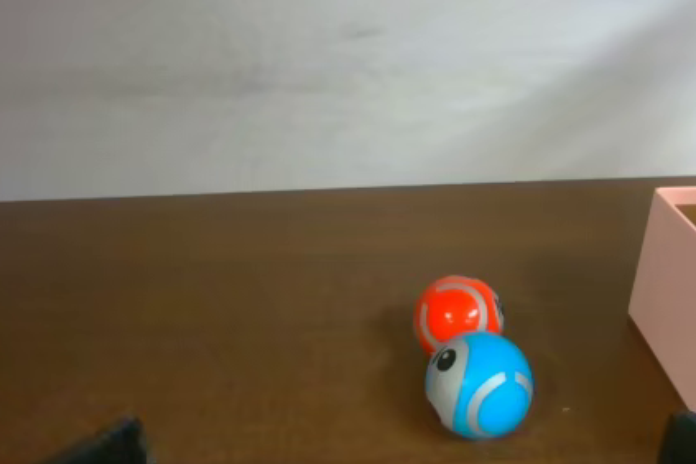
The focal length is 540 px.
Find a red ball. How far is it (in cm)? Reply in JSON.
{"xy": [459, 310], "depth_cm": 32.8}
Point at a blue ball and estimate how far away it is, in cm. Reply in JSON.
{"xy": [477, 379], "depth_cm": 27.5}
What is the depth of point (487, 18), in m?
0.542
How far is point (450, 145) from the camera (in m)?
0.608
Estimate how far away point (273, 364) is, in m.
0.365
